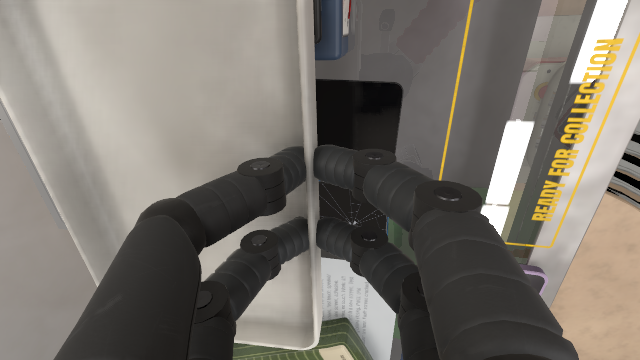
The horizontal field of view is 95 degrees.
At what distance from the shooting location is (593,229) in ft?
3.670

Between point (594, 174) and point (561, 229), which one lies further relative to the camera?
point (561, 229)

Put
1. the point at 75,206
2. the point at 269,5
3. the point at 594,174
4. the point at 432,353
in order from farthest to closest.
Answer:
the point at 594,174
the point at 75,206
the point at 269,5
the point at 432,353

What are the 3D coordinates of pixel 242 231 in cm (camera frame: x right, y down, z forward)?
(-4.3, 2.8, 16.1)

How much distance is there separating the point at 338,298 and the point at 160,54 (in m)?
0.301

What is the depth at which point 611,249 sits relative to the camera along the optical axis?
1.141m

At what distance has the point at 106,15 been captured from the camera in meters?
0.119

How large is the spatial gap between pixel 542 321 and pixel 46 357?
191.8cm

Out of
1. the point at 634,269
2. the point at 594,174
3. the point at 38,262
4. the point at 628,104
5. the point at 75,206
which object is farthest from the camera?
the point at 38,262

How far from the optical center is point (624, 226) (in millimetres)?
1091

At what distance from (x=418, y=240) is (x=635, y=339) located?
198.3 cm

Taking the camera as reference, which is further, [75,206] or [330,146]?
[75,206]

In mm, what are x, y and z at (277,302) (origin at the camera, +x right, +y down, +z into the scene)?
(-27, 77, 184)

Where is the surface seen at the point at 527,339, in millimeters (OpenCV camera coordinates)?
(30, 23, 43)

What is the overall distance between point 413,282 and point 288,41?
0.100 m

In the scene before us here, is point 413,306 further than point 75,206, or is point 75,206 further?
point 75,206

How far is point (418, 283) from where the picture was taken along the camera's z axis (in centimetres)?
10.0

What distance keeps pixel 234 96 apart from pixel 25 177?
1548 mm

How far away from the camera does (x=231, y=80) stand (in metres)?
0.124

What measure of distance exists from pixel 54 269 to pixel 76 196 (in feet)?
5.273

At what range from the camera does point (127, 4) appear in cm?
11.6

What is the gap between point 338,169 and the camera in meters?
0.112

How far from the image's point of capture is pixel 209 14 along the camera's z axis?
0.113 m
